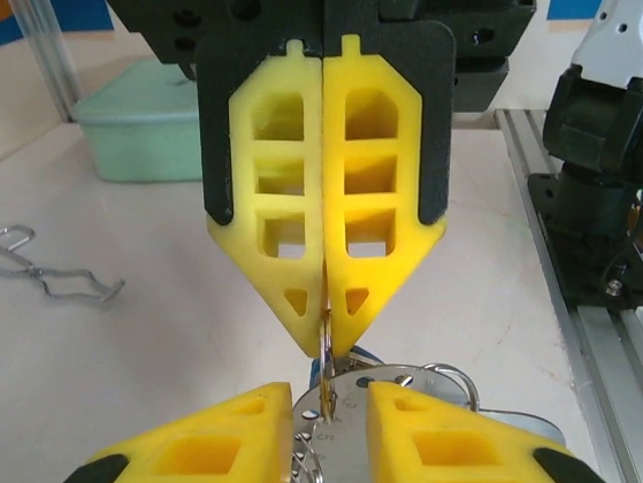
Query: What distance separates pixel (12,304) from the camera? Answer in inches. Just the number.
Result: 15.8
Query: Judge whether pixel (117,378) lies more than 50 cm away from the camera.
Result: no
